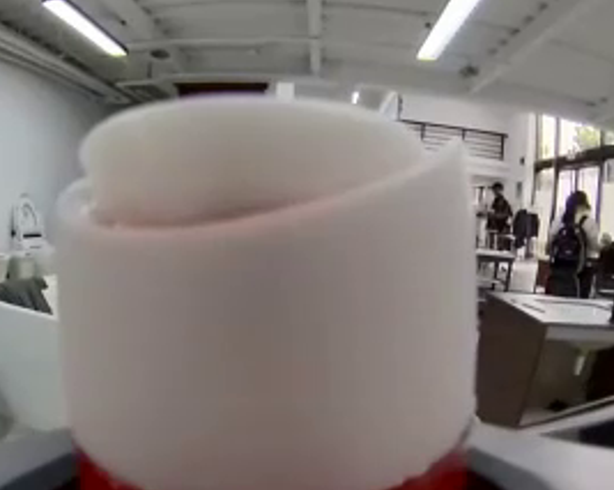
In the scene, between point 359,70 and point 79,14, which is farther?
point 359,70

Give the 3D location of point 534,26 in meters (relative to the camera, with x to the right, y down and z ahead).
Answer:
(1.984, -1.831, 2.432)

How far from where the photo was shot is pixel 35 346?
3.555 ft

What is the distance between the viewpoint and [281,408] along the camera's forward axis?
0.166ft

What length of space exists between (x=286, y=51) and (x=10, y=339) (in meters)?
3.940

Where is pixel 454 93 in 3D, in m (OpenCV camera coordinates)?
(1.835, -1.846, 3.960)

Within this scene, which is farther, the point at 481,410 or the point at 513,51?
the point at 513,51

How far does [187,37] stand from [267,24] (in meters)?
0.991

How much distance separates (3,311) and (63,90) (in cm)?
398.0

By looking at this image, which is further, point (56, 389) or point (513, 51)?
point (513, 51)

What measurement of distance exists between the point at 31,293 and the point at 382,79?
4.114 metres

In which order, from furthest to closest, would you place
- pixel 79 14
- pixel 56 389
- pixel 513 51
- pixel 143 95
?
pixel 143 95
pixel 513 51
pixel 79 14
pixel 56 389

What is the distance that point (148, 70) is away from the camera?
3984 millimetres

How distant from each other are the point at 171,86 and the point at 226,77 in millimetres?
1005

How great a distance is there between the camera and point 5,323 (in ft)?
3.560

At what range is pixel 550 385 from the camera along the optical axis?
1.511m

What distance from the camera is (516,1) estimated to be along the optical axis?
226.5 cm

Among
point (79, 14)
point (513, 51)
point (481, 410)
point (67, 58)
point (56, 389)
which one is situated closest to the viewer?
point (56, 389)

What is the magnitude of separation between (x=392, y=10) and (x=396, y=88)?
1320mm

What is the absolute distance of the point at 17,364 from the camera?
110.1 centimetres

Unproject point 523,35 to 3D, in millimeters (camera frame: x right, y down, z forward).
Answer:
(1988, -1854, 2627)

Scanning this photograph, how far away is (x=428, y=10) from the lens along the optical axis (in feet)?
8.722

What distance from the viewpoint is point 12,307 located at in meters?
1.082
